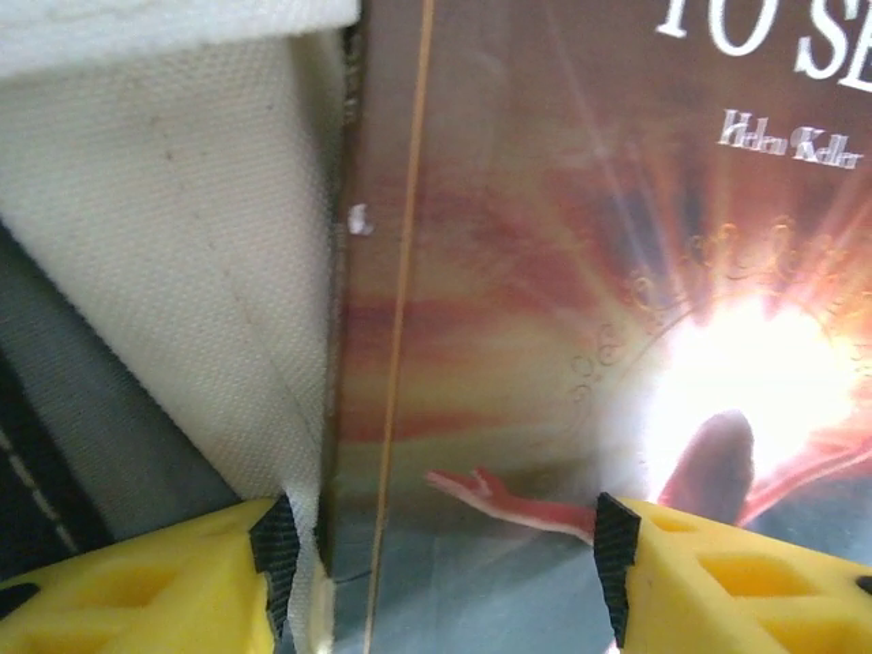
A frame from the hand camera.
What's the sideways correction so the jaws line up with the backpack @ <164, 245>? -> Left: 3.7cm.
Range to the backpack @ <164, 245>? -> 6.8cm.
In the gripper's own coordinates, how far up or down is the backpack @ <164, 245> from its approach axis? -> Up: 5.1cm.
